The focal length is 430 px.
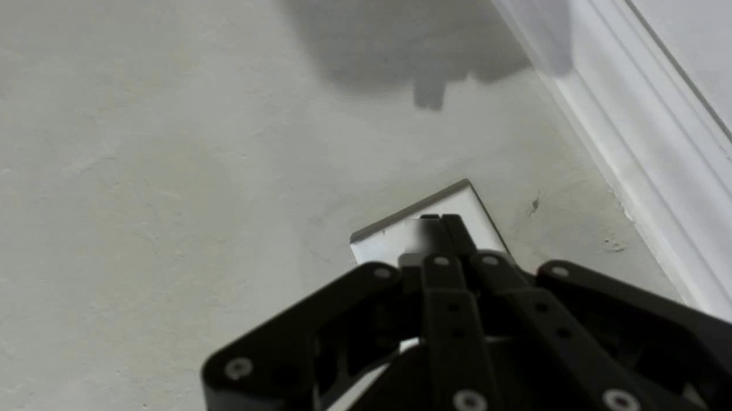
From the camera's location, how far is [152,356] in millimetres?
277

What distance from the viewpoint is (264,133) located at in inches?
11.31

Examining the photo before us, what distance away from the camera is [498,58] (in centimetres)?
26.5

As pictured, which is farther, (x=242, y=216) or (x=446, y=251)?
(x=242, y=216)

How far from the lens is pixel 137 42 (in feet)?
1.060

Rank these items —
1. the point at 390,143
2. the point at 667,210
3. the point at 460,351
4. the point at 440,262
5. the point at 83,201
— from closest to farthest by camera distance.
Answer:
the point at 460,351
the point at 440,262
the point at 667,210
the point at 390,143
the point at 83,201

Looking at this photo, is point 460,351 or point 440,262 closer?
point 460,351

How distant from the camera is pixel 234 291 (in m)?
0.273

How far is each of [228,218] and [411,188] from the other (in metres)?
0.122

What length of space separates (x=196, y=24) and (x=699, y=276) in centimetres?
35.3

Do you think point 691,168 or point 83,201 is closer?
point 691,168

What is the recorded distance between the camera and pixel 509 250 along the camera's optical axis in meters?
0.240

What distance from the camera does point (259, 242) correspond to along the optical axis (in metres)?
0.274

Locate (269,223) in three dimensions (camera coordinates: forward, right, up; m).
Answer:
(0.275, -0.063, -0.012)

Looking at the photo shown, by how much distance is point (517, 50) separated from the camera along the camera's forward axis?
0.264m

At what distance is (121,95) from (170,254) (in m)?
0.129

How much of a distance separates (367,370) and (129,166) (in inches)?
10.36

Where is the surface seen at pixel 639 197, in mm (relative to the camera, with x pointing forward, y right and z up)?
(224, 144, 4)

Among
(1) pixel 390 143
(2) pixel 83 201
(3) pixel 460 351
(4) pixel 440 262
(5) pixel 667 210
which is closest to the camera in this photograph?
(3) pixel 460 351

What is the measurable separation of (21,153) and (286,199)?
8.59 inches

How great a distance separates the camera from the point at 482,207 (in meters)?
0.247

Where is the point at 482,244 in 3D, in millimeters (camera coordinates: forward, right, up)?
(241, 66, -22)

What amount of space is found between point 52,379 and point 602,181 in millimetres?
371
